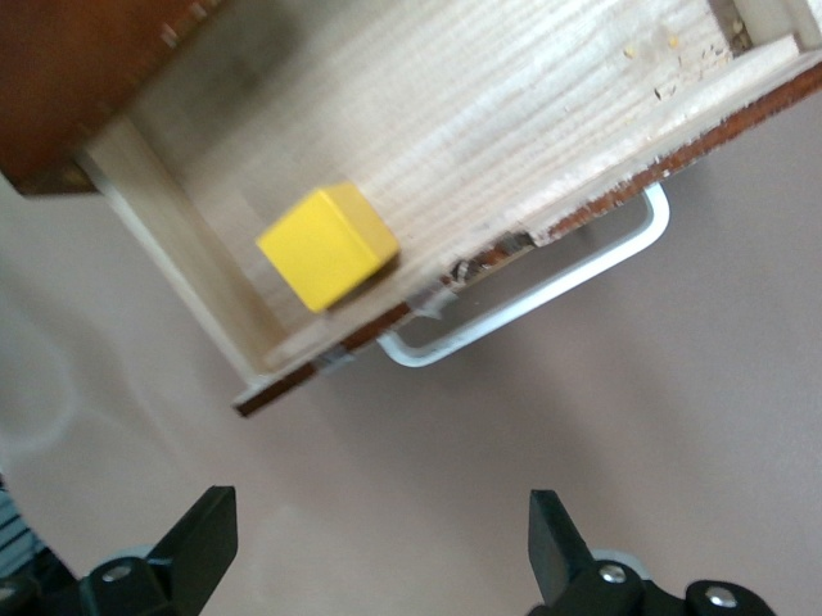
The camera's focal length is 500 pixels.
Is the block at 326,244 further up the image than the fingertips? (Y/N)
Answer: Y.
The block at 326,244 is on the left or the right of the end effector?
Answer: Should be left.
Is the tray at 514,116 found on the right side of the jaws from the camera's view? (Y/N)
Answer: Y
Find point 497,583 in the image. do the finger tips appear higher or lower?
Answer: In the image, the finger tips appear higher than point 497,583.
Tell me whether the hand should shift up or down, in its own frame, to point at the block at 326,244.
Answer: Move up.
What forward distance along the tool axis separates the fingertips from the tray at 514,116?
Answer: Around 116mm to go.
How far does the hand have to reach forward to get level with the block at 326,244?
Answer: About 100mm, forward only.
